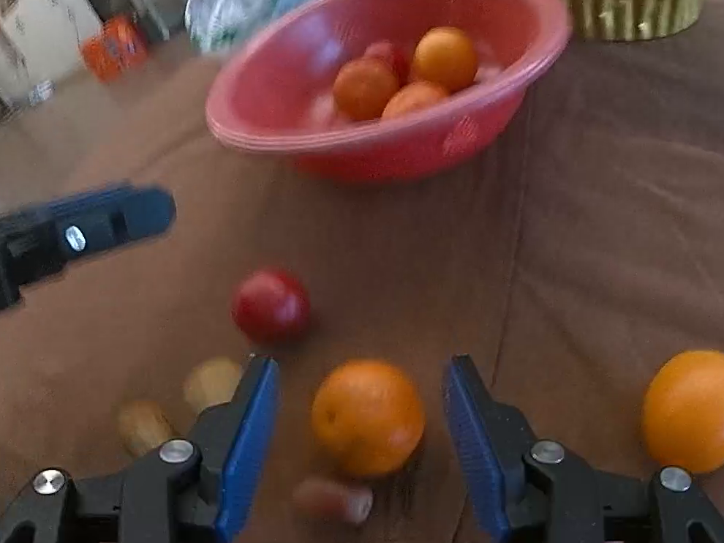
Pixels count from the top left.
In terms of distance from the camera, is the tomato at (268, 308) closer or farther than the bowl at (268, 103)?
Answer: closer
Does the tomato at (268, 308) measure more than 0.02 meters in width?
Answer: yep
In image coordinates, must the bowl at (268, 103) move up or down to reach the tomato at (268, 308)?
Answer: down
